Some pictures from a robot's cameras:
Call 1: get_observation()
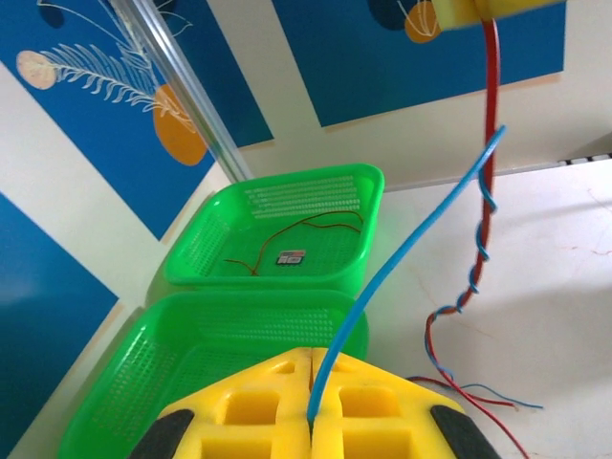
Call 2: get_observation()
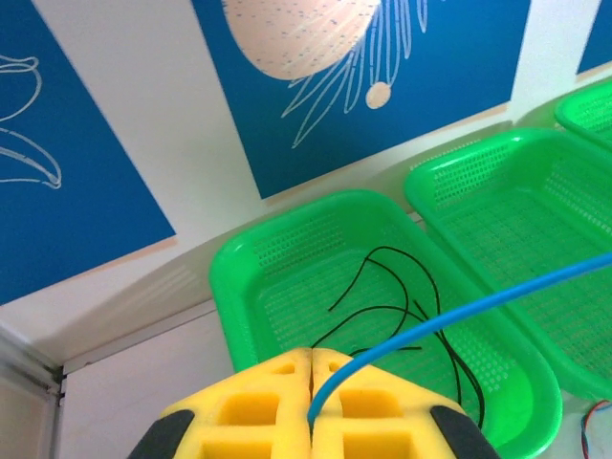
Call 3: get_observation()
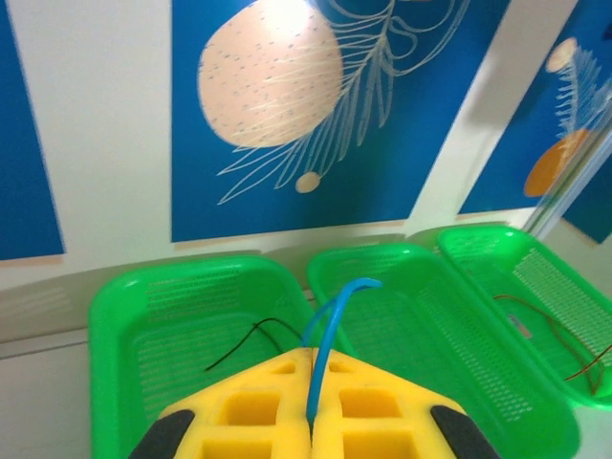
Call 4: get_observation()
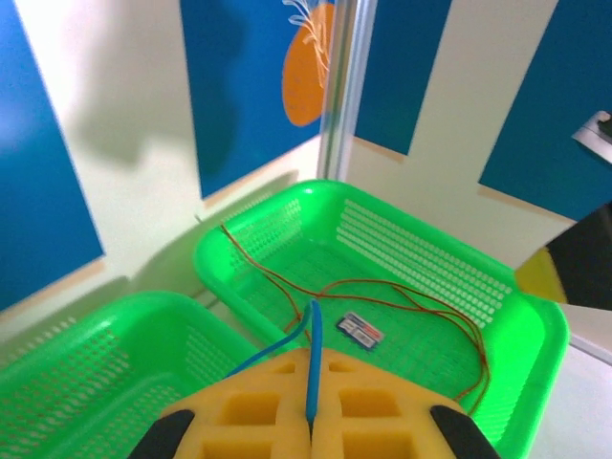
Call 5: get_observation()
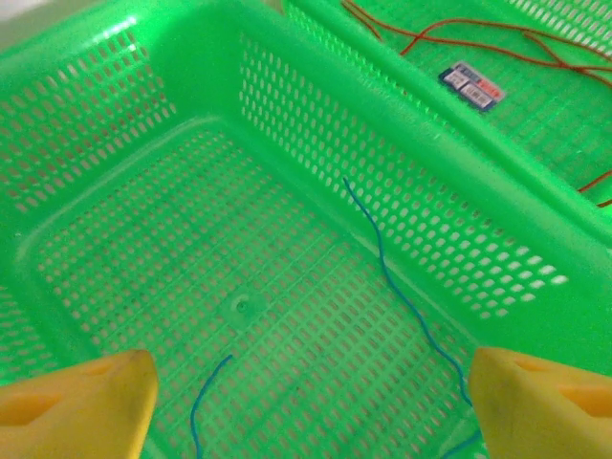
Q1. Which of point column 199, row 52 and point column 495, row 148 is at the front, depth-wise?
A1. point column 495, row 148

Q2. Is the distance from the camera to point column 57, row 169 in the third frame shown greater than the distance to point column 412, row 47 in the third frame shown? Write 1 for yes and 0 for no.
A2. 0

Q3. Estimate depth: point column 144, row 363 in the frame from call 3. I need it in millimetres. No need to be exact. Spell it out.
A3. four hundred ninety-eight millimetres

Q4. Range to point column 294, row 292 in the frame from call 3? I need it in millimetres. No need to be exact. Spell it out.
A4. five hundred thirty-four millimetres

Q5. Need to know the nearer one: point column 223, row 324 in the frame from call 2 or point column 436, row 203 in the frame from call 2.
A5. point column 223, row 324 in the frame from call 2

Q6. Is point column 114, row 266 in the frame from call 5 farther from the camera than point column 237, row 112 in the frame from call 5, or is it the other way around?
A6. point column 237, row 112 in the frame from call 5

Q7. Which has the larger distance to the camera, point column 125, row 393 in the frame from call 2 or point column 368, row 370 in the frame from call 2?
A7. point column 125, row 393 in the frame from call 2

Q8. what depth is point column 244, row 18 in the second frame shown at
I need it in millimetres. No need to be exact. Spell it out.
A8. three hundred seventy-five millimetres

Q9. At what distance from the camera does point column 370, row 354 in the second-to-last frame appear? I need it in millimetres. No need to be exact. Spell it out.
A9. four hundred forty-five millimetres

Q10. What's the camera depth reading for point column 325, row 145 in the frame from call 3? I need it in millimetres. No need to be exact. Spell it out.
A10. five hundred twelve millimetres

